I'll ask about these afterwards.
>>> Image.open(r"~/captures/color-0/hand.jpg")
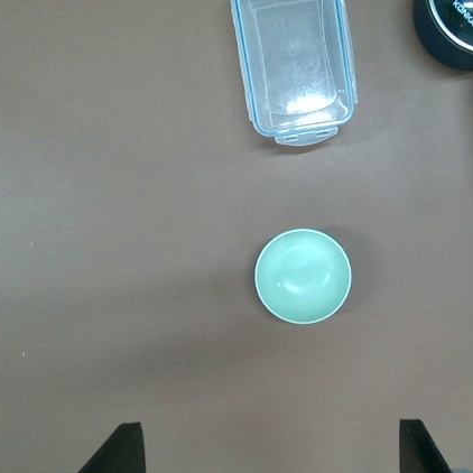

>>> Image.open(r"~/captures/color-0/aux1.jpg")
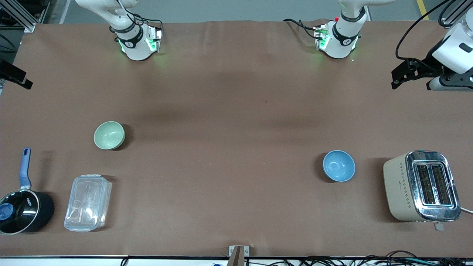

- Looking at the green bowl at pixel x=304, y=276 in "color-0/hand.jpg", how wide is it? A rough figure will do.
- 14 centimeters
